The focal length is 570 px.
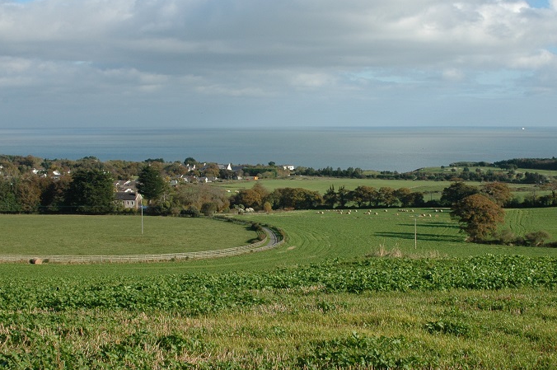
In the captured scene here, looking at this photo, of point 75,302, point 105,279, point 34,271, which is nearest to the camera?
point 75,302

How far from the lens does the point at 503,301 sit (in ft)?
35.4

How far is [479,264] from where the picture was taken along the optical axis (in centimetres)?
1827

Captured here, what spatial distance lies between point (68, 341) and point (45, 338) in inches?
25.9

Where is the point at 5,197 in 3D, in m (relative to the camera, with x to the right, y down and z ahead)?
(-37.85, 1.75, 80.12)

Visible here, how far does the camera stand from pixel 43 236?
58843 mm

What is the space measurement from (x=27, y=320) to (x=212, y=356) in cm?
471

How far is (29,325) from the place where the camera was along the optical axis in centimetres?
947

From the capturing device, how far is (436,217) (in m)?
72.4

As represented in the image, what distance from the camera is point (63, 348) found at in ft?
20.9

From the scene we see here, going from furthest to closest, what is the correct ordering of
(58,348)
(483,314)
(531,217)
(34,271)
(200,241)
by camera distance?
(531,217)
(200,241)
(34,271)
(483,314)
(58,348)

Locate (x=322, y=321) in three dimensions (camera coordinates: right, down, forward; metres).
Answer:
(0.74, 2.30, 9.45)

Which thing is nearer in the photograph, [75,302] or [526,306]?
[526,306]

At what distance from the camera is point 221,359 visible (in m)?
6.52

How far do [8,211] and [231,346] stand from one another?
80755mm

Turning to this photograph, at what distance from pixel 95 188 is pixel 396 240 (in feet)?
142

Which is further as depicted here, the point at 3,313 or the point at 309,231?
the point at 309,231

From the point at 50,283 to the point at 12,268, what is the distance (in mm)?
17869

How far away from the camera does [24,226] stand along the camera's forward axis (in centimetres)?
6686

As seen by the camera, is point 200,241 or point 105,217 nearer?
point 200,241

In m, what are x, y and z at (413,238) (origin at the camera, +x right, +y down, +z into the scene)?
(14.12, 5.62, 58.61)

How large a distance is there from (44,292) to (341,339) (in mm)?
10735

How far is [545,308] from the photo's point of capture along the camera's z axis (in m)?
9.78
